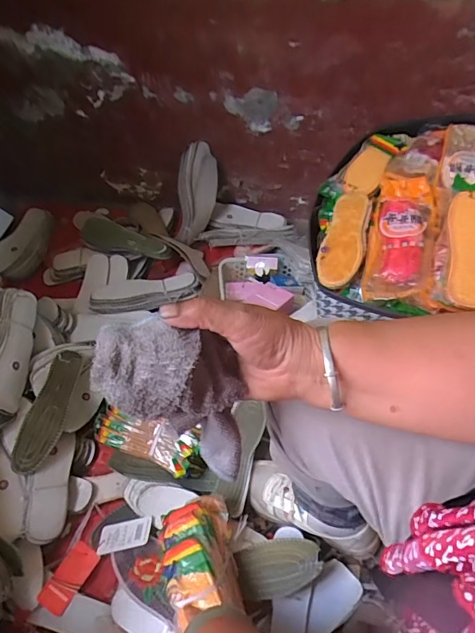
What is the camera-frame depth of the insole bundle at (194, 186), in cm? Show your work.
Opposite edges: (195, 141), (194, 241)
True span across the line of sight ≈ 24.6 cm
Span in the image = √((195 - 194)² + (241 - 141)²) = 100 px
Focal length ≈ 430 px
Distance from the camera = focal length × true span / span in the image = 430 × 24.6 / 100 = 105.8 cm
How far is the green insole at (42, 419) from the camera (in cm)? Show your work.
Opposite edges: (78, 353), (19, 473)
True span across the line of sight ≈ 23.5 cm
Span in the image = √((78 - 19)² + (473 - 353)²) = 134 px
Distance from the camera = focal length × true span / span in the image = 430 × 23.5 / 134 = 75.4 cm
